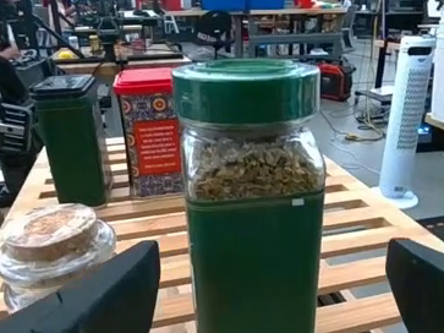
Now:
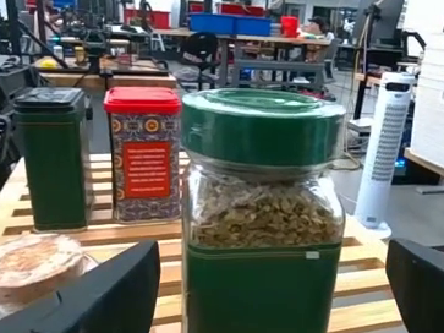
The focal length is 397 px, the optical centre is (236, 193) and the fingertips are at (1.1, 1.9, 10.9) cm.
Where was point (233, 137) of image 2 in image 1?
[217, 101]
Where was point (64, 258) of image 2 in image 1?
[80, 222]
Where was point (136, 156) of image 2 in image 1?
[147, 134]
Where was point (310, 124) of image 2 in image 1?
[285, 84]
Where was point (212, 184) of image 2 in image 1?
[204, 146]
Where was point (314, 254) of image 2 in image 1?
[300, 201]
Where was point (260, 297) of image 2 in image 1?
[255, 243]
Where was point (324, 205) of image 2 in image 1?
[306, 157]
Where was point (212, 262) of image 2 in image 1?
[209, 214]
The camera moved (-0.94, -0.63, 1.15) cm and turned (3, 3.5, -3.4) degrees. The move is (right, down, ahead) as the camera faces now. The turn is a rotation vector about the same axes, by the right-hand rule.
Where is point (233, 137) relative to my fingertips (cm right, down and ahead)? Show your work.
Same point in image 1: (217, 101)
Lens distortion: small
Corrected for the turn = (217, 101) rotated by (-3, -3.5, 3.4) degrees = (198, 121)
Shift in x = 198 - 233 = -35 px
Pixels from centre = 198 - 236 = -38 px
Depth = (focal length · move right - pixels from centre · move ahead) / shift = (397 · (-0.94) - (-38) · 1.15) / (-35) = (-373.18 - (-43.7)) / (-35) = -329.48 / (-35) = 9.4 cm
Right of the camera = (x - centre x) · depth / focal length = (233 - 236) · 9.4 / 397 = -0.1 cm
Down from the camera = (y - centre y) · depth / focal length = (137 - 193) · 9.4 / 397 = -1.3 cm
From the fingertips = (right, down, depth) - fingertips = (-0.1, -1.3, 9.4) - (1.1, 1.9, 10.9) = (-1.2, -3.2, -1.5) cm
Between the fingers? no
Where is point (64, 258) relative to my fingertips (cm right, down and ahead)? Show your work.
Same point in image 1: (80, 222)
Lens distortion: small
Corrected for the turn = (80, 222) rotated by (-3, -3.5, 3.4) degrees = (48, 234)
Shift in y = 234 - 258 = -24 px
Pixels from centre = 234 - 193 = 41 px
Depth = (focal length · move down - pixels from centre · move ahead) / shift = (397 · (-0.63) - 41 · 1.15) / (-24) = (-250.11 - 47.15) / (-24) = -297.26 / (-24) = 12.4 cm
Right of the camera = (x - centre x) · depth / focal length = (64 - 236) · 12.4 / 397 = -5.4 cm
Down from the camera = (y - centre y) · depth / focal length = (258 - 193) · 12.4 / 397 = 2.0 cm
From the fingertips = (right, down, depth) - fingertips = (-5.4, 2.0, 12.4) - (1.1, 1.9, 10.9) = (-6.5, 0.1, 1.5) cm
Between the fingers? no
